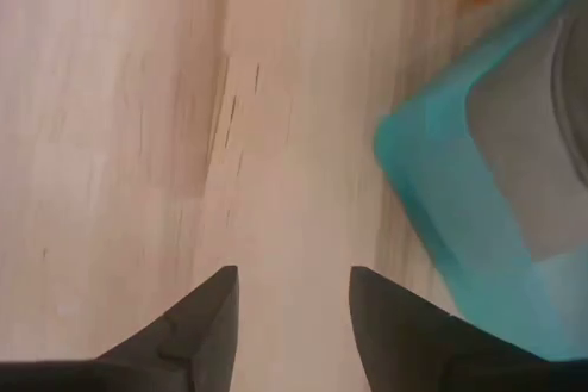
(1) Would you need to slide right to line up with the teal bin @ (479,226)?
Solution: Yep
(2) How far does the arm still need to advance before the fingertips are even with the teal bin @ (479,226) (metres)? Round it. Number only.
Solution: 0.10
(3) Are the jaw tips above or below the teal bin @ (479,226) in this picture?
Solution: Below
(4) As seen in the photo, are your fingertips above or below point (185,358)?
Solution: Above
